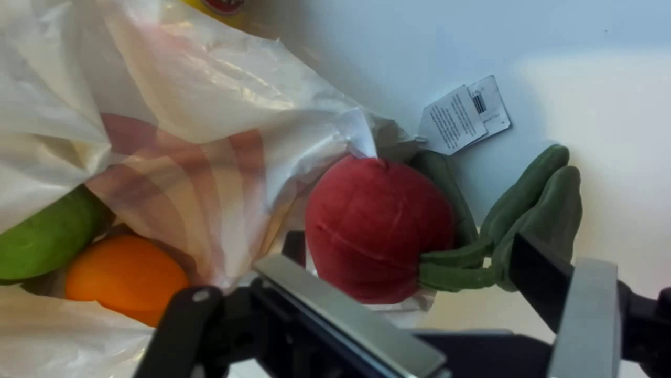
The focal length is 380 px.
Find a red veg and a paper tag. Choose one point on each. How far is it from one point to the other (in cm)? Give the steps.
Red veg: at (377, 220), depth: about 18.0 cm
Paper tag: at (456, 121), depth: about 22.5 cm
Gap in the image plane: about 7.5 cm
Depth gap = 22.5 - 18.0 = 4.5 cm
Straight-line distance = sqrt(gap in the image plane^2 + depth gap^2) = sqrt(7.5^2 + 4.5^2) = 8.7 cm
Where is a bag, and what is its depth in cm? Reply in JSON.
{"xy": [183, 158], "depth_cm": 24.3}
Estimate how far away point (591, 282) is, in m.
0.112
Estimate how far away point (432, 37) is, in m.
0.208
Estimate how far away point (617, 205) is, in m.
0.240
